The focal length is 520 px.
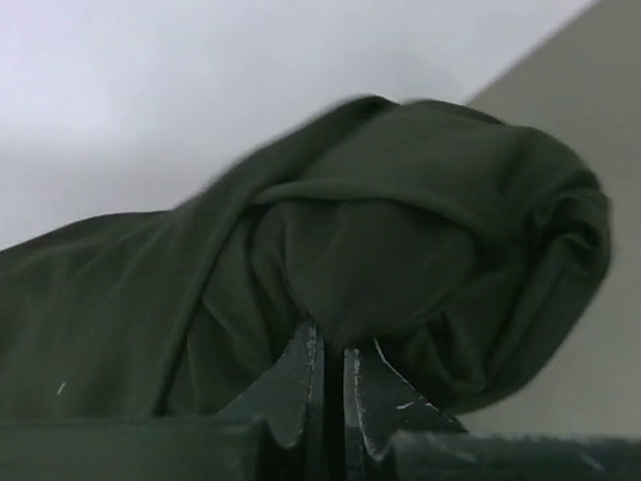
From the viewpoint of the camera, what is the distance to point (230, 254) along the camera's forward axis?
15.8 centimetres

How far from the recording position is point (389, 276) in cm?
13.2

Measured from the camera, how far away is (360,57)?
0.473 meters

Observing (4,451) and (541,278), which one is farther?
(541,278)

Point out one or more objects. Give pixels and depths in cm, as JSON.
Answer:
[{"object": "crumpled black cotton t-shirt", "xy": [431, 251], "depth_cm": 13.8}]

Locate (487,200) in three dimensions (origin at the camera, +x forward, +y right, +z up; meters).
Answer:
(0.145, 0.047, 0.011)

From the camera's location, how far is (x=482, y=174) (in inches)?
5.75

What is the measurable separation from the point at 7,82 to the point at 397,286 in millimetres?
347

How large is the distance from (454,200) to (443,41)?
412mm

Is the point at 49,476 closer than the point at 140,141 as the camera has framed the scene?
Yes

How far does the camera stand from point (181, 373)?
156mm

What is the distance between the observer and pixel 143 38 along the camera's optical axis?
37.5 cm

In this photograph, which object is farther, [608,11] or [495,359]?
[608,11]

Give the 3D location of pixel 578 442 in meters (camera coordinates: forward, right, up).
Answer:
(0.033, 0.017, -0.013)

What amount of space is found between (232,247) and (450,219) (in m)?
0.065

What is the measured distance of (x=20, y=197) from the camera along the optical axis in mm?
435

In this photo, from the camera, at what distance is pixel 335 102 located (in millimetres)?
503

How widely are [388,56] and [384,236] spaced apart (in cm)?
39.2
